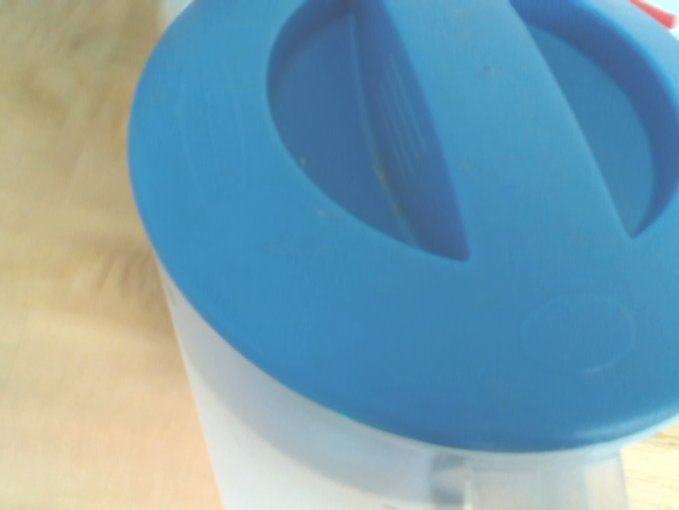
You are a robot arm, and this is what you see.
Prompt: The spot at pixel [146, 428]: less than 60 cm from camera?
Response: yes

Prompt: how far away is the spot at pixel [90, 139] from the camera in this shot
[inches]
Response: The spot at pixel [90, 139] sits about 16.1 in away.

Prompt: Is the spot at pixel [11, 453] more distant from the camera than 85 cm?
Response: no

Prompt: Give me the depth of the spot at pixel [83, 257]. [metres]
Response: Around 0.396 m.

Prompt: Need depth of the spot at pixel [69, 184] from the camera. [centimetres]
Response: Roughly 40.2 cm.

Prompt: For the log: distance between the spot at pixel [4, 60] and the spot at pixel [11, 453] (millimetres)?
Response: 239 mm or so.

